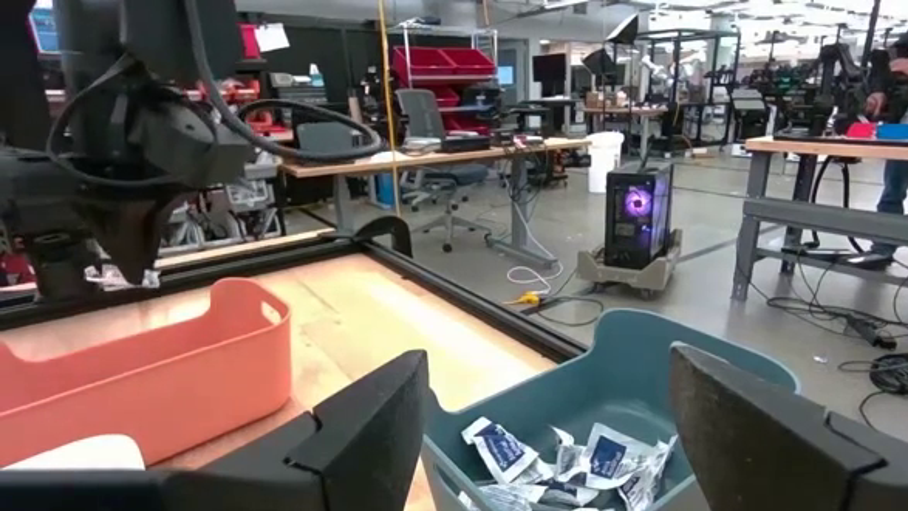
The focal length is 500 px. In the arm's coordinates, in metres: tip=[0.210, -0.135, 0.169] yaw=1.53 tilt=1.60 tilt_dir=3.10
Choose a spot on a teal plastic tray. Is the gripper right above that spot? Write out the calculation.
Teal plastic tray: pixel (607, 387)
Where the gripper would land: below the picture
Gap right in the picture ≈ 0.070 m
Gap up in the picture ≈ 0.240 m
Picture right, in the arm's axes = (cos(yaw), sin(yaw)) = (cos(1.53), sin(1.53)) = (0.041, 0.999)
Picture up, in the arm's axes = (-sin(yaw), cos(yaw)) = (-0.999, 0.041)
Move = gap right × picture right + gap up × picture up = 0.070 × (0.041, 0.999) + 0.240 × (-0.999, 0.041) = (-0.237, 0.080) m
Goal = tip + move = (0.210, -0.135) + (-0.237, 0.080) = (-0.027, -0.055) m
Distance to move = √((-0.237)² + 0.080²) = 0.250 m
Lined up (within 0.02 m)? 0.250 ≥ 0.02, so no
